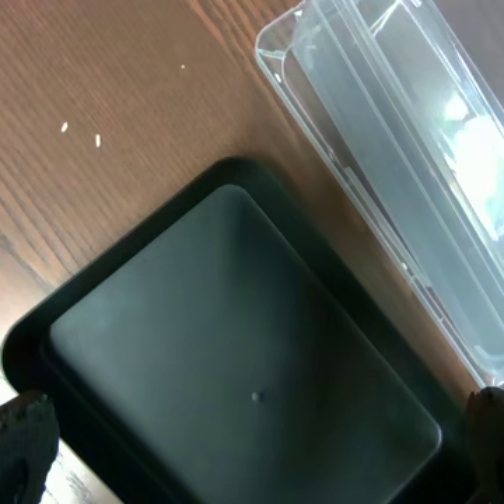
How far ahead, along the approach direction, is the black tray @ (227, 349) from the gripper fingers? 17.2 centimetres
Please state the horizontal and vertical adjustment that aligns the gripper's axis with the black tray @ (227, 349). left 2.1 centimetres, then down 11.8 centimetres
